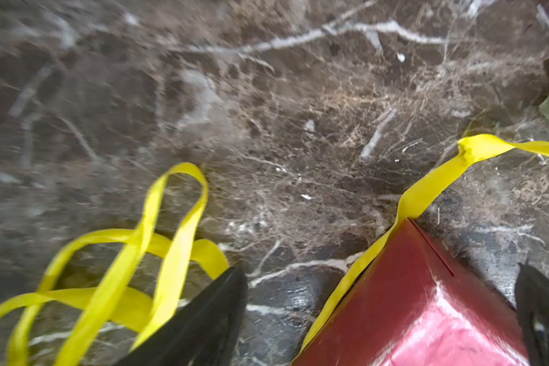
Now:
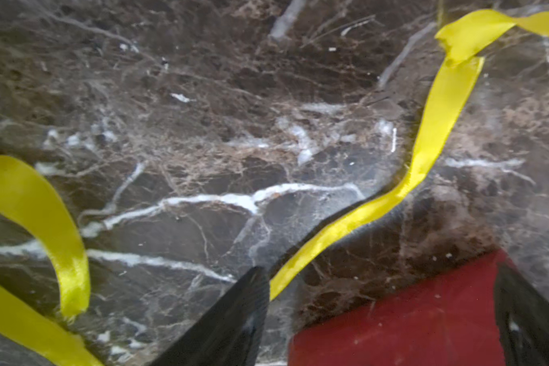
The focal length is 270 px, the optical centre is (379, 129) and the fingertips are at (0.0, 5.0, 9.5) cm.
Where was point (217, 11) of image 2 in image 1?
[331, 145]
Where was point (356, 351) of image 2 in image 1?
out of view
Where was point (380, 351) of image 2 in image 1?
out of view
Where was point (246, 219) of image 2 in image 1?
[341, 277]
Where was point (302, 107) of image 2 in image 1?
[378, 197]
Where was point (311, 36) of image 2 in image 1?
[384, 154]
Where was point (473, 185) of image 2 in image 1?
[497, 245]
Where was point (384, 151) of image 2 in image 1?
[432, 224]
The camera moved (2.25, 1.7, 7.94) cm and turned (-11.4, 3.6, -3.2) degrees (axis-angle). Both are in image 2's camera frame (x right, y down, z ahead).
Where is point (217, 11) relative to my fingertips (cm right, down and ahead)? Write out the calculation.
Match in image 1: (331, 145)
Lens distortion: small
With the camera's turn undone = (331, 145) rotated by (11.4, -3.6, 3.2) degrees = (313, 88)
Disparity in x = 313 - 217 = 96 px
Pixels from centre = 313 - 379 = -66 px
Depth = (focal length × move right - pixels from centre × move ahead) / disparity = (270 × 2.25 - (-66) × 7.94) / 96 = (607.5 - (-524.04)) / 96 = 1131.54 / 96 = 11.8 cm
Right of the camera ≈ -7.1 cm
Down from the camera ≈ -4.8 cm
From the fingertips = (right, down, depth) - fingertips = (-7.1, -4.8, 11.8) - (0.0, 5.0, 9.5) = (-7.1, -9.8, 2.3) cm
Between the fingers? no
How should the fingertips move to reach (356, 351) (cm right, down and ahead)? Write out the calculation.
Match in image 1: out of view, so can't triangulate
Depth ≈ 13.8 cm
Right of the camera ≈ -1.2 cm
Down from the camera ≈ 10.6 cm
From the fingertips = (right, down, depth) - fingertips = (-1.2, 10.6, 13.8) - (0.0, 5.0, 9.5) = (-1.2, 5.6, 4.3) cm
Between the fingers? no
